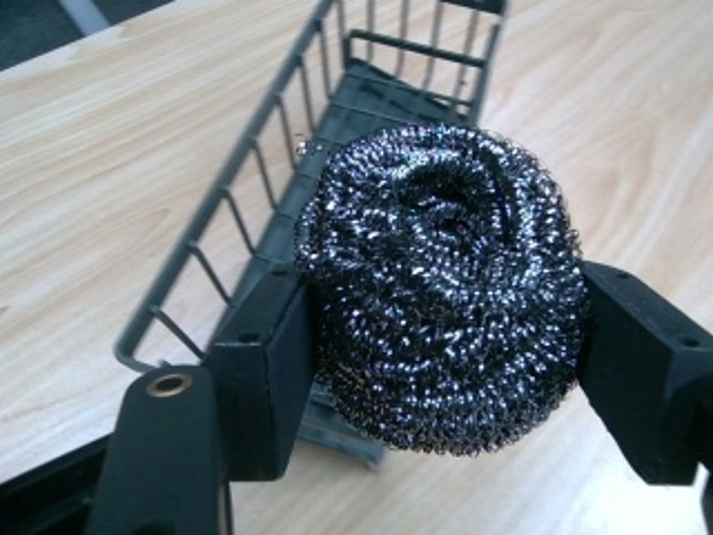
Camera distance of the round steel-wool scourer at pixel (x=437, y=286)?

78 millimeters.

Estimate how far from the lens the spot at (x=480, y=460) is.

238 millimeters.

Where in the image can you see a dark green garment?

Not found.

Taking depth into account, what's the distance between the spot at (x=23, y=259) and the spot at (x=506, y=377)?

303 millimeters.

